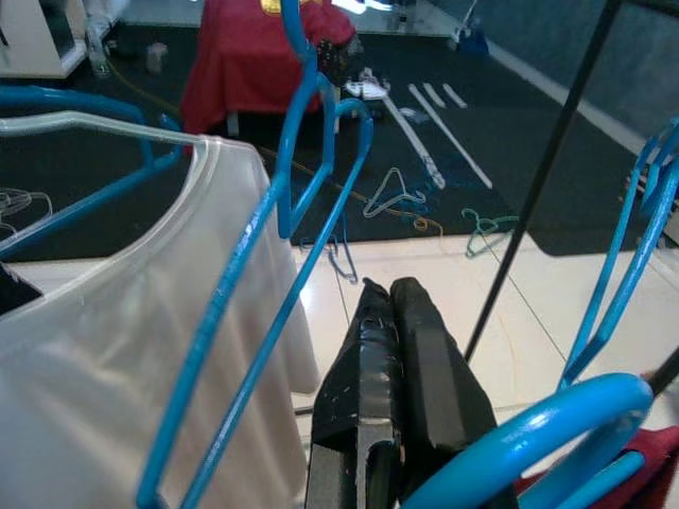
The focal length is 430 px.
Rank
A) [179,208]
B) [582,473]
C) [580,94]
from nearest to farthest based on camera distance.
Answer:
1. [582,473]
2. [179,208]
3. [580,94]

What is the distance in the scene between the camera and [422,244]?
1354 mm

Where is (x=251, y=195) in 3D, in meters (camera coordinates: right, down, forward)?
(-0.075, -0.048, 0.357)

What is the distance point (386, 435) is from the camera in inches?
2.38

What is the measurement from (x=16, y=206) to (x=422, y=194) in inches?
50.75

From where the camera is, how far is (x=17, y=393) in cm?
20.4

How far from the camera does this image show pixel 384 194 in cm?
150.9

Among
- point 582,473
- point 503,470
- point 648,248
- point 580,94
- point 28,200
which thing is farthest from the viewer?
point 28,200

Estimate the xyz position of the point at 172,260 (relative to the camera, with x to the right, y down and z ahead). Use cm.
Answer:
(-11.5, 0.5, 29.0)

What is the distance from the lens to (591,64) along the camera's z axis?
1.802 feet

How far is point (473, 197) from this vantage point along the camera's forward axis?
1545 millimetres

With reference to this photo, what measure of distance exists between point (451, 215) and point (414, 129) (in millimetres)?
598

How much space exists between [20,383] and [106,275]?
6.8 centimetres

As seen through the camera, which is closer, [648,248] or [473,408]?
[473,408]

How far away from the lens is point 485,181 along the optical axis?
1.628m

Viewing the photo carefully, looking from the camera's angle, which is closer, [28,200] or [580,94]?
[580,94]

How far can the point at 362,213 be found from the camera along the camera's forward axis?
142.8 cm

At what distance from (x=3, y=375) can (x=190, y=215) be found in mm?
142

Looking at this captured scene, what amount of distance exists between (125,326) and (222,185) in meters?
0.125

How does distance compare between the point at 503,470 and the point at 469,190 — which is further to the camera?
the point at 469,190

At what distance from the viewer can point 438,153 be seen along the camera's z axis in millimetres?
1752

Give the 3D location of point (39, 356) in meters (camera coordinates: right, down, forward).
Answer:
(-0.150, 0.052, 0.212)
